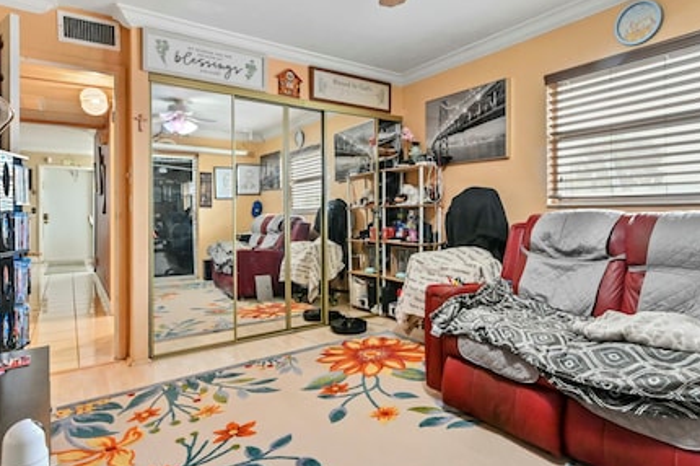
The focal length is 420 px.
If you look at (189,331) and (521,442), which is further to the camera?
(189,331)

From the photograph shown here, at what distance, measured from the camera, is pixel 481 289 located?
252cm

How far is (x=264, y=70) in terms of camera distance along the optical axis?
368 cm

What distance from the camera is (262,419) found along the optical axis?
2270 mm

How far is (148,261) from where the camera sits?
10.6ft

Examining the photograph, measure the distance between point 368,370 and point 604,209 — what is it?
195 centimetres

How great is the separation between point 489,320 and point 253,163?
8.22 ft

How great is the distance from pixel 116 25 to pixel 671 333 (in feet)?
12.7

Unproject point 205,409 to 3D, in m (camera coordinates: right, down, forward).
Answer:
(-0.80, 0.99, 2.41)

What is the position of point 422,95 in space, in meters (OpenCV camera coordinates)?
(0.75, -1.41, 4.30)

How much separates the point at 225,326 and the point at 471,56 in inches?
126

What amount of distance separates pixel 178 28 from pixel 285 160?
131 cm

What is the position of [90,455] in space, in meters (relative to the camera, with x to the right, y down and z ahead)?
(-1.17, 1.01, 1.98)

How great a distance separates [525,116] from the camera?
129 inches

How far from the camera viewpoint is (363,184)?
4.50 metres

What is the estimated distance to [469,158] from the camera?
3.74 m

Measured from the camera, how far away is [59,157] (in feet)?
28.2

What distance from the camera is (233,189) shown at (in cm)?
371

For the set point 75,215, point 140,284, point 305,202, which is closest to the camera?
point 140,284

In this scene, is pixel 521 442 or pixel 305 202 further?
pixel 305 202

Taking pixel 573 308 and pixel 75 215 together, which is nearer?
pixel 573 308

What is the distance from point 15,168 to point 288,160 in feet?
6.75

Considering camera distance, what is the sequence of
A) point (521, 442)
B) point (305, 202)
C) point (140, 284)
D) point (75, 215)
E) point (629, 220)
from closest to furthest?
1. point (521, 442)
2. point (629, 220)
3. point (140, 284)
4. point (305, 202)
5. point (75, 215)
